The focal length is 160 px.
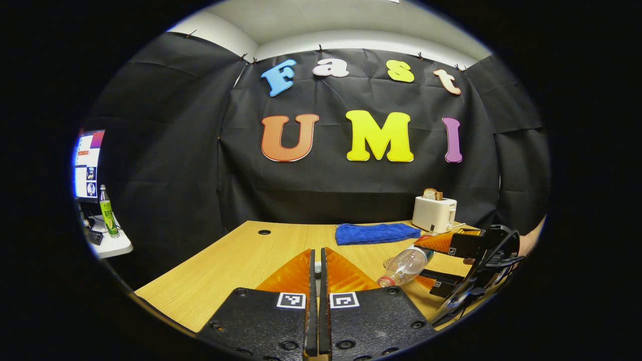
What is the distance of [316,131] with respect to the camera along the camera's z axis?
0.721m

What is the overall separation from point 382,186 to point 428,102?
0.625 m

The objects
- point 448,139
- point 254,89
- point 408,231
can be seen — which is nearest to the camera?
point 408,231

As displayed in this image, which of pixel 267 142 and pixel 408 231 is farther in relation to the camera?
pixel 267 142

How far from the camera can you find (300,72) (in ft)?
2.424

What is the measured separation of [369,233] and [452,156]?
62.1 centimetres

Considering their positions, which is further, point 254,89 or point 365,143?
point 254,89

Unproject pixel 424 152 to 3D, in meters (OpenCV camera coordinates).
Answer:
(0.510, -0.168, 0.645)

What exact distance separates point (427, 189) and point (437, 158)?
0.203m

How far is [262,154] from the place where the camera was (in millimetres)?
717

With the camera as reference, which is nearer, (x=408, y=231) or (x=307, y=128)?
(x=408, y=231)

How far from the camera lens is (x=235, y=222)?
725mm

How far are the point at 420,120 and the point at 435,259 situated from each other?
0.720 meters

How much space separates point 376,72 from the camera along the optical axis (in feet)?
2.200

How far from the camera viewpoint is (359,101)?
0.689 meters

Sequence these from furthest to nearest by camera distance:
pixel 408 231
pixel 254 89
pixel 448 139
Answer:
pixel 254 89 > pixel 448 139 > pixel 408 231

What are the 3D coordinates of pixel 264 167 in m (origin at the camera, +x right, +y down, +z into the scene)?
(-0.263, -0.080, 0.710)

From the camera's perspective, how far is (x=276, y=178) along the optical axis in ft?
2.302

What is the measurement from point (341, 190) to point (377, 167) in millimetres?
203

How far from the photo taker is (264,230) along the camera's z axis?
0.581 m

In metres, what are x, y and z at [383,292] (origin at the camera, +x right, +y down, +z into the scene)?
(0.034, 0.068, 0.061)

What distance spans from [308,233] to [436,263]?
1.525 feet

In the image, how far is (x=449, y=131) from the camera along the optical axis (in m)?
0.586
